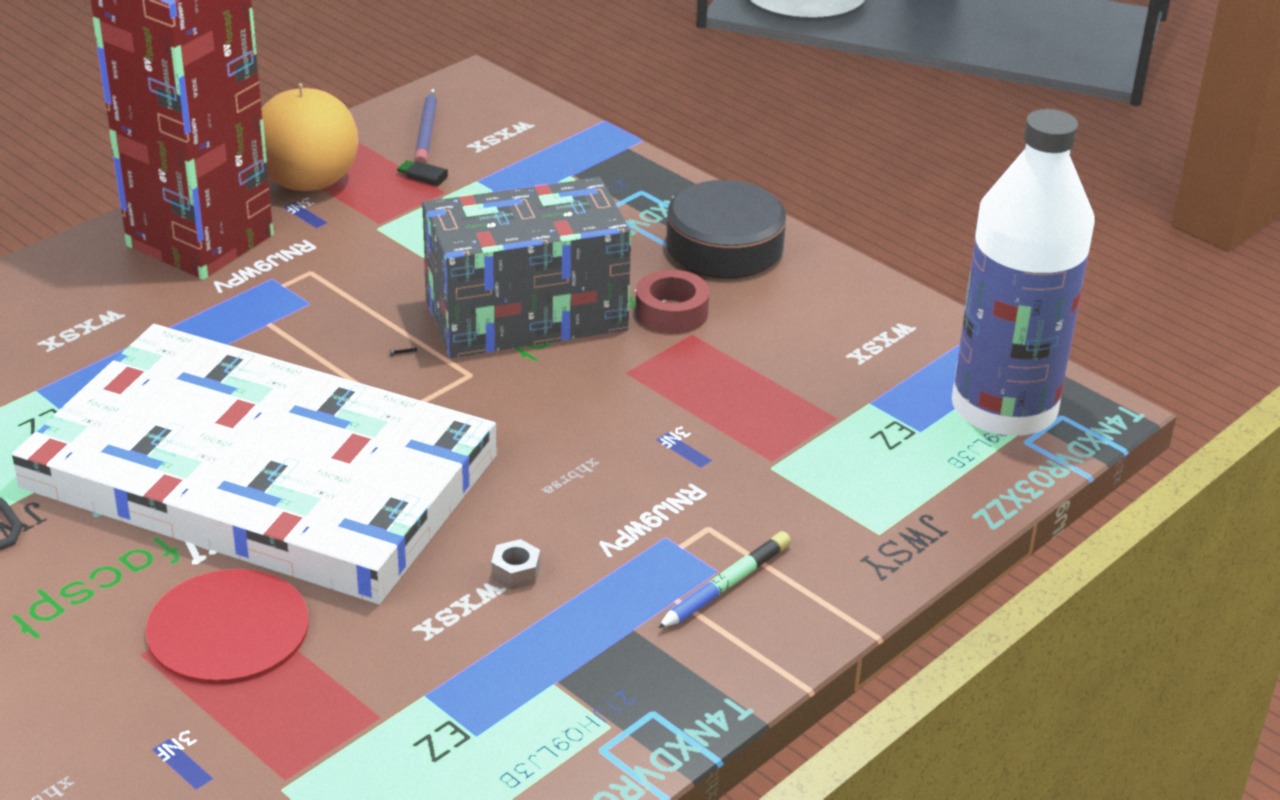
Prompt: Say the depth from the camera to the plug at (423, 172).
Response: Approximately 1.54 m.

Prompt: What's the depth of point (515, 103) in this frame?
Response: Approximately 1.65 m.

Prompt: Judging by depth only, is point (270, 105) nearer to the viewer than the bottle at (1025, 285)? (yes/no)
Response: No.

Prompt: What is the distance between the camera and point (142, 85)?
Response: Approximately 1.37 m.

